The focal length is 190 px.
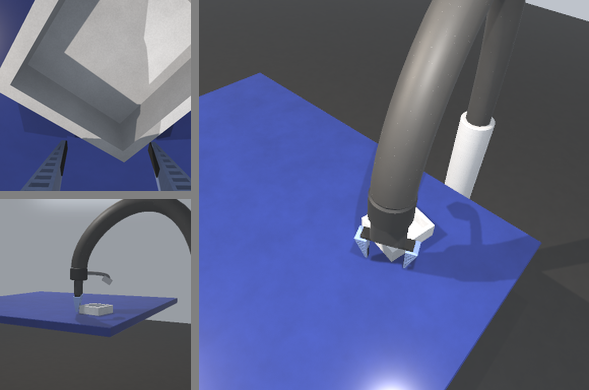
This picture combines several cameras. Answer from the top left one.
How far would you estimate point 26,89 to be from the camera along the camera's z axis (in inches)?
4.17

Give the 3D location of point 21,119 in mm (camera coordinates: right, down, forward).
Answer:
(-58, 19, 151)

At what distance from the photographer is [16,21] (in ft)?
0.376

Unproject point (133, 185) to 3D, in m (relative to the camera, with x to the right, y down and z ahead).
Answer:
(0.038, 0.091, 0.190)

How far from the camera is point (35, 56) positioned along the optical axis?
122mm

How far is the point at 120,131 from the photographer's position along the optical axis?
13.8cm

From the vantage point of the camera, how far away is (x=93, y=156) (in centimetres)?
17.0

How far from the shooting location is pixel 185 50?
0.384 ft

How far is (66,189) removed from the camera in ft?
0.644

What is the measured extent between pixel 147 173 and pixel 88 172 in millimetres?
56

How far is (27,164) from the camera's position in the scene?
17.8cm

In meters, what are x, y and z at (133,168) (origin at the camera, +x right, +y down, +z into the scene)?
(0.035, 0.068, 0.177)

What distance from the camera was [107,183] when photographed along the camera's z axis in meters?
0.189
